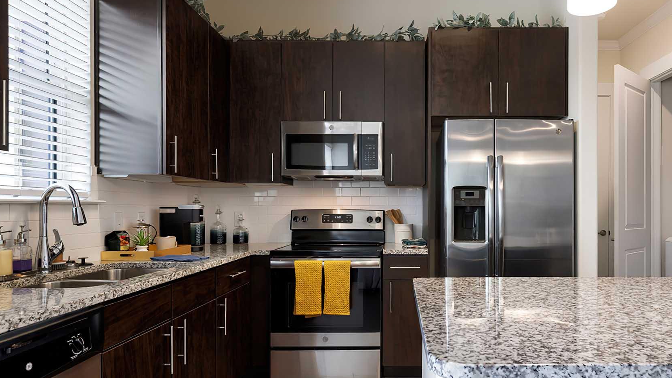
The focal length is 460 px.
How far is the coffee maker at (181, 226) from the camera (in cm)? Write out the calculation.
Endpoints: (193, 203), (193, 250)
Real span ≈ 31.0 cm
Span in pixels = 250 − 203 = 47 px
Distance = focal length × real span ÷ span in pixels = 460 × 31.0 ÷ 47 = 303.4 cm
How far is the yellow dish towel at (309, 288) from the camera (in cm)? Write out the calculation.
Endpoints: (308, 259), (307, 317)
Real span ≈ 36.5 cm
Span in pixels = √((308 − 307)² + (317 − 259)²) = 58 px
Distance = focal length × real span ÷ span in pixels = 460 × 36.5 ÷ 58 = 289.5 cm
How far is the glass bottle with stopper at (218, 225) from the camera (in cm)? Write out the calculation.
Endpoints: (218, 205), (218, 245)
Real span ≈ 29.0 cm
Span in pixels = 245 − 205 = 40 px
Distance = focal length × real span ÷ span in pixels = 460 × 29.0 ÷ 40 = 333.5 cm
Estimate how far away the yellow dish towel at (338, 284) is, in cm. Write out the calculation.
Endpoints: (337, 260), (336, 315)
Real span ≈ 35.2 cm
Span in pixels = √((337 − 336)² + (315 − 260)²) = 55 px
Distance = focal length × real span ÷ span in pixels = 460 × 35.2 ÷ 55 = 294.4 cm
